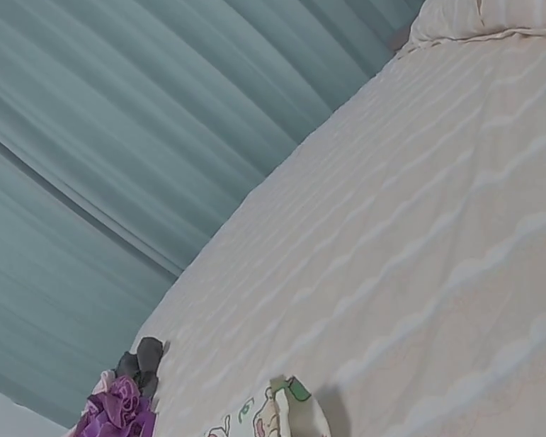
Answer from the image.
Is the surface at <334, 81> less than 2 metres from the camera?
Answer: Yes
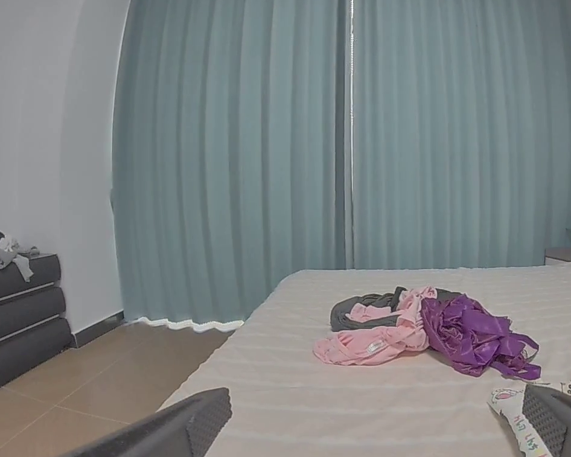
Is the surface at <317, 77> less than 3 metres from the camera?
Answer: Yes
